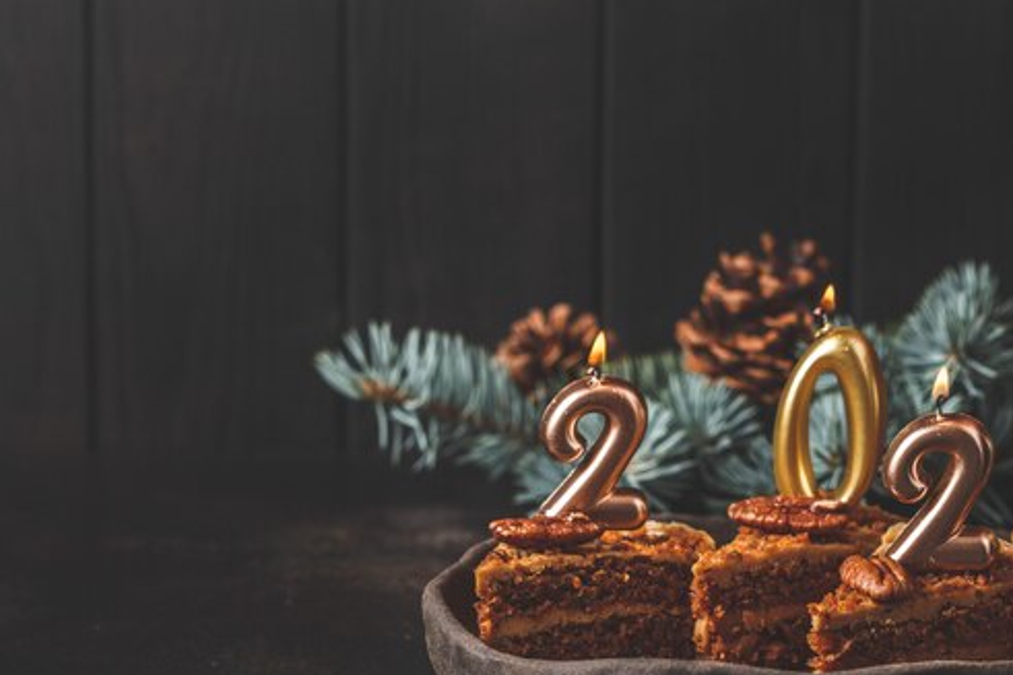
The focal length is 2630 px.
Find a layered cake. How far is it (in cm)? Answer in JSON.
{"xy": [929, 614], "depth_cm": 77.0}
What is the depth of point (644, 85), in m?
1.335
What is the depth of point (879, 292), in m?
1.354
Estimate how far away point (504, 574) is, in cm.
78.0
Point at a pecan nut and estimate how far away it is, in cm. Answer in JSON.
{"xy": [793, 515], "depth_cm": 80.4}
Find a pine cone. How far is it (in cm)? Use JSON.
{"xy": [754, 316], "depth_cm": 111.8}
